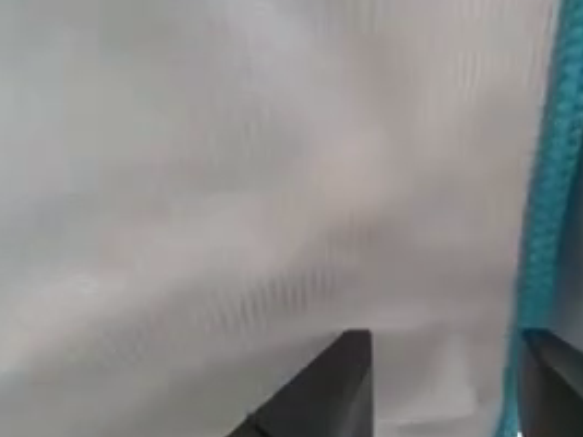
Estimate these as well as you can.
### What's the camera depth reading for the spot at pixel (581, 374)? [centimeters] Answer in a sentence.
I'd say 8.2 cm.

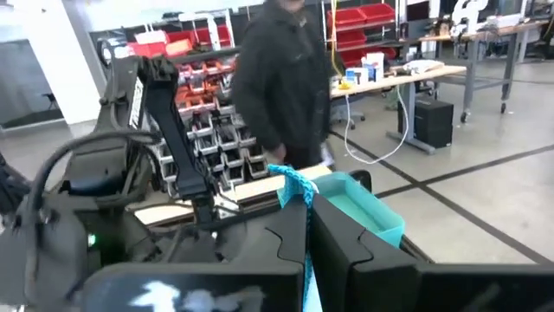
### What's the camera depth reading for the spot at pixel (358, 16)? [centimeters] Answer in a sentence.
I'd say 446.8 cm.

